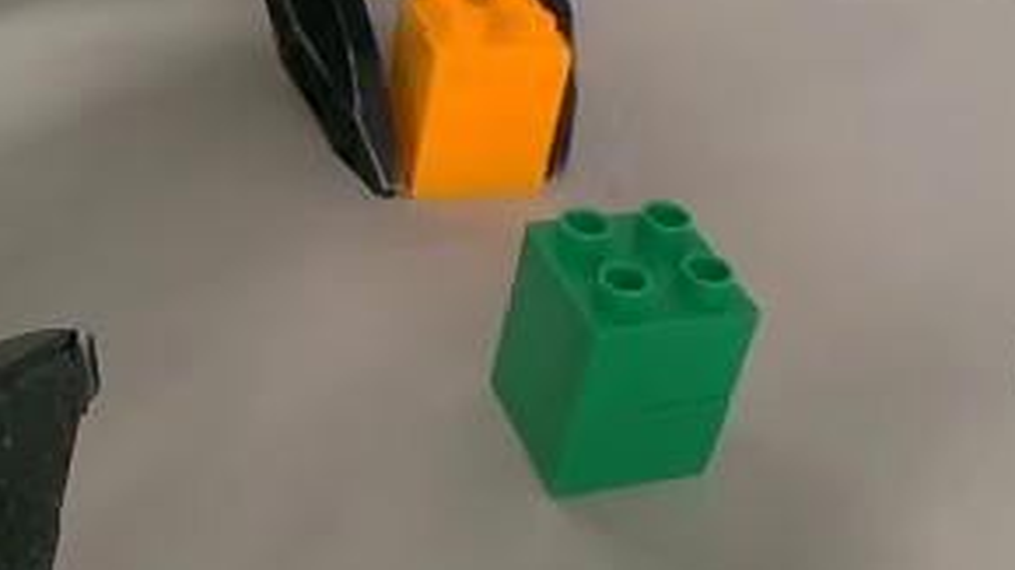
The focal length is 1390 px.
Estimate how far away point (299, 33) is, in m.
0.31
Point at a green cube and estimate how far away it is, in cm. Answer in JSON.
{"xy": [635, 323], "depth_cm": 22.1}
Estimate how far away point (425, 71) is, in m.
0.29
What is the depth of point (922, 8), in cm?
45.3
